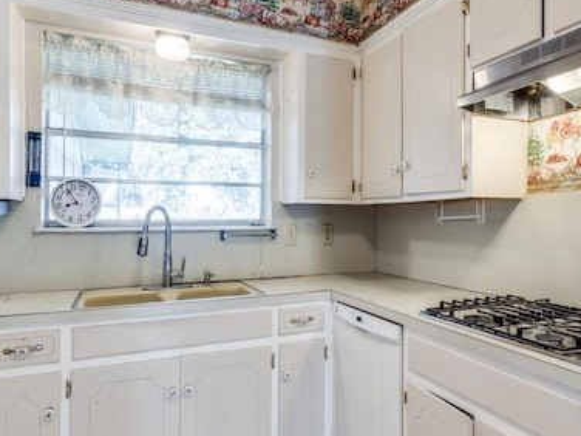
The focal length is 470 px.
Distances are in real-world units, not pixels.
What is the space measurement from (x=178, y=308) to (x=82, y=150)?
1006 mm

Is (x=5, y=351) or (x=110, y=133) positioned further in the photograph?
(x=110, y=133)

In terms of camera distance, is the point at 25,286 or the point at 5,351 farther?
the point at 25,286

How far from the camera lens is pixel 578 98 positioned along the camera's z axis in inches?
55.6

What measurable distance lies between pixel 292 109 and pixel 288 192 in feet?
1.52

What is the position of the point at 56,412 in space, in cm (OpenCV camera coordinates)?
(-84, 71, 185)

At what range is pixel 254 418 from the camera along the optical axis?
2113 mm

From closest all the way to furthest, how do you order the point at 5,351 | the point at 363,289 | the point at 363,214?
the point at 5,351, the point at 363,289, the point at 363,214

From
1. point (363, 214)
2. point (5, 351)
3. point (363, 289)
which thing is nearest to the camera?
point (5, 351)

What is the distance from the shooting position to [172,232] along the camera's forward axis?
8.23 ft

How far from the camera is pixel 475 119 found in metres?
1.72

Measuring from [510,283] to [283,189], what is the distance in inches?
52.7

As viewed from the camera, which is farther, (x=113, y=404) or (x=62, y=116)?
(x=62, y=116)

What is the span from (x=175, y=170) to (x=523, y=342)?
6.39ft

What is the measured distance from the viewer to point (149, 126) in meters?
2.53

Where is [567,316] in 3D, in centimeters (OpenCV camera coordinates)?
(92, 32, 145)

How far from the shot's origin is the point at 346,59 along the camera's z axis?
8.50 ft

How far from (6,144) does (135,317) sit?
89 centimetres

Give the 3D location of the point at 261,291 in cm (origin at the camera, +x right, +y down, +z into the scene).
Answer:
(-12, 34, 225)

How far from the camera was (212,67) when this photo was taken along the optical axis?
2624 millimetres

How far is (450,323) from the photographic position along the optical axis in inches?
57.2

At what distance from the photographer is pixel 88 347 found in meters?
1.89

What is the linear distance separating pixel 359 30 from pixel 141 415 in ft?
7.39
